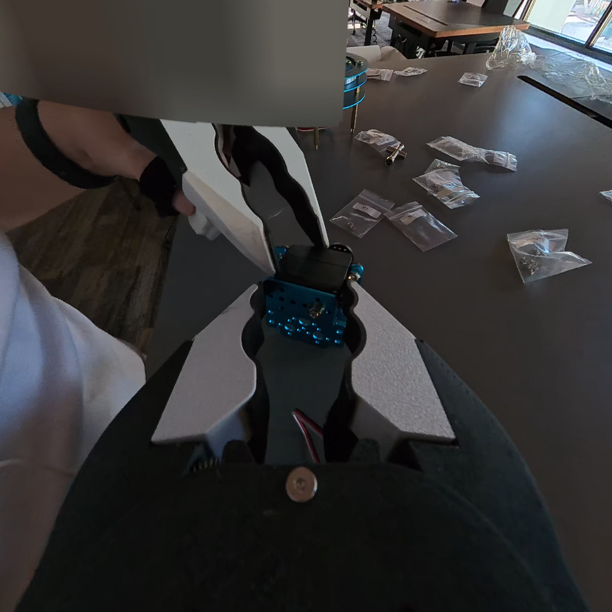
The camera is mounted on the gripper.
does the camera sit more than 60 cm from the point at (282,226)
nope
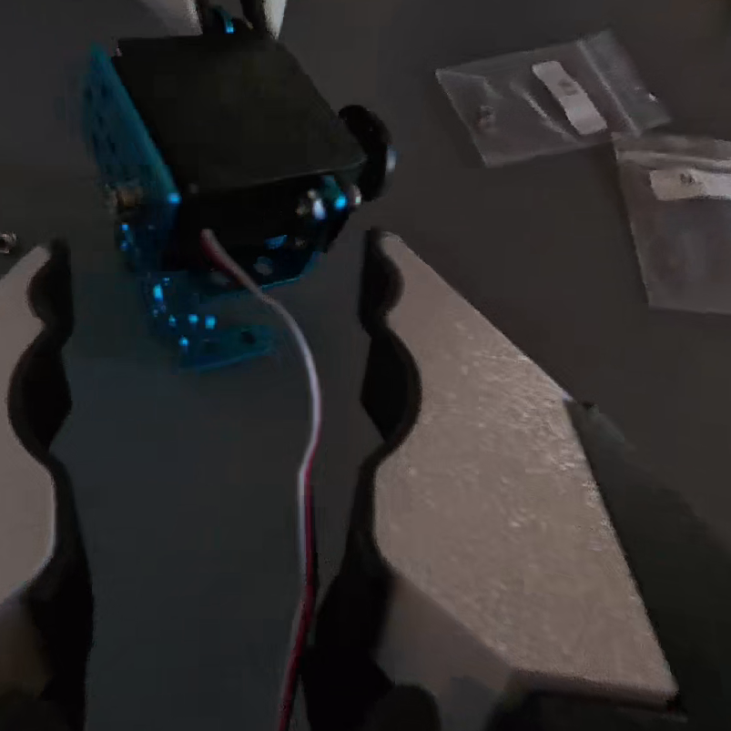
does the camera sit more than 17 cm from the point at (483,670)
nope
